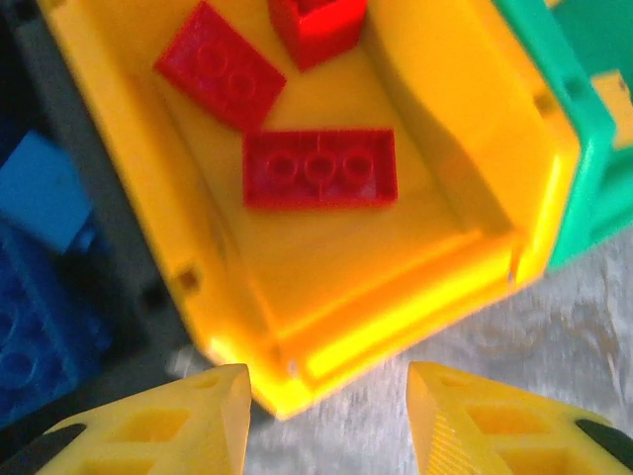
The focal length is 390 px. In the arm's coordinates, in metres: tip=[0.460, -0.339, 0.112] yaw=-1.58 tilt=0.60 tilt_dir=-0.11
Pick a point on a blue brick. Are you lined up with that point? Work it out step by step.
Blue brick: pixel (51, 335)
Where the gripper would land if lowered vertically: (318, 358)
Offset right in the image ≈ -0.094 m
Offset up in the image ≈ 0.007 m
Image right, in the arm's axes = (cos(yaw), sin(yaw)) = (cos(-1.58), sin(-1.58)) = (-0.009, -1.000)
Image up, in the arm's axes = (-sin(yaw), cos(yaw)) = (1.000, -0.009)
Move = offset right · image right + offset up · image up = -0.094 · (-0.009, -1.000) + 0.007 · (1.000, -0.009) = (0.008, 0.094) m
Target = tip + move = (0.460, -0.339) + (0.008, 0.094) = (0.468, -0.245) m
Length of the move = √(0.008² + 0.094²) = 0.094 m
Lined up (within 0.02 m)? 0.094 ≥ 0.02, so no
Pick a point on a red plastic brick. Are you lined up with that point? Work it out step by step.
Red plastic brick: pixel (208, 61)
Where the gripper would land if lowered vertically: (318, 358)
Offset right in the image ≈ -0.047 m
Offset up in the image ≈ 0.120 m
Image right, in the arm's axes = (cos(yaw), sin(yaw)) = (cos(-1.58), sin(-1.58)) = (-0.009, -1.000)
Image up, in the arm's axes = (-sin(yaw), cos(yaw)) = (1.000, -0.009)
Move = offset right · image right + offset up · image up = -0.047 · (-0.009, -1.000) + 0.120 · (1.000, -0.009) = (0.120, 0.046) m
Target = tip + move = (0.460, -0.339) + (0.120, 0.046) = (0.580, -0.293) m
Length of the move = √(0.120² + 0.046²) = 0.129 m
Lined up (within 0.02 m)? 0.129 ≥ 0.02, so no
